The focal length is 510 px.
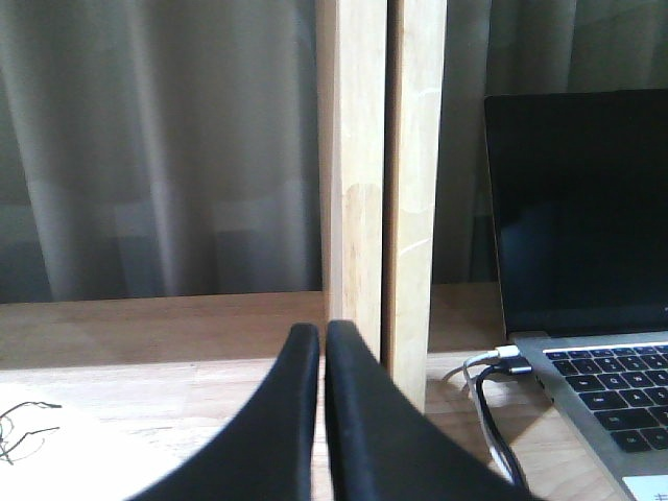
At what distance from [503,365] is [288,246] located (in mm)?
290

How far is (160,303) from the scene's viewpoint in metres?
0.555

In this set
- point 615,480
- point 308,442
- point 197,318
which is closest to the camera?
point 308,442

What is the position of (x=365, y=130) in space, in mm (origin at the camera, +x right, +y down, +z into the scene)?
(18, -41, 216)

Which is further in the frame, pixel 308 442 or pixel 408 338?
pixel 408 338

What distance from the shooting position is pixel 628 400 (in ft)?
1.210

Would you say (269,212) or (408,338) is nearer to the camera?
(408,338)

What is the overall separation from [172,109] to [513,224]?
36.9cm

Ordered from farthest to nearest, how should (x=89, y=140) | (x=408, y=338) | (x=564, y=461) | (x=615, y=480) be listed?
(x=89, y=140) > (x=564, y=461) > (x=615, y=480) > (x=408, y=338)

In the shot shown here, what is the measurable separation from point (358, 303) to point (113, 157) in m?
0.435

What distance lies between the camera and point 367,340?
246 millimetres

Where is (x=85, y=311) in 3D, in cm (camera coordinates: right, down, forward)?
(-24.7, 8.6, 54.3)

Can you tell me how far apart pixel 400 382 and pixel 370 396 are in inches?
7.27

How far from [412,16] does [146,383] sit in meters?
0.348

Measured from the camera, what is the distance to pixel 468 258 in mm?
613

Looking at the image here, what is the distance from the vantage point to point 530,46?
566 millimetres

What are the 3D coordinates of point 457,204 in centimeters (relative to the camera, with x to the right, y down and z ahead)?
(15.6, -2.9, 59.5)

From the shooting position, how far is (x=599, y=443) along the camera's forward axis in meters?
0.333

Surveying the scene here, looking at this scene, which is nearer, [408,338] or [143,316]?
[408,338]

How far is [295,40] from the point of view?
0.551 m

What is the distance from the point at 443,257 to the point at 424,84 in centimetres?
42.4

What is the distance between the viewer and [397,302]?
0.802 feet

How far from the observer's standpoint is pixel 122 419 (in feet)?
1.248
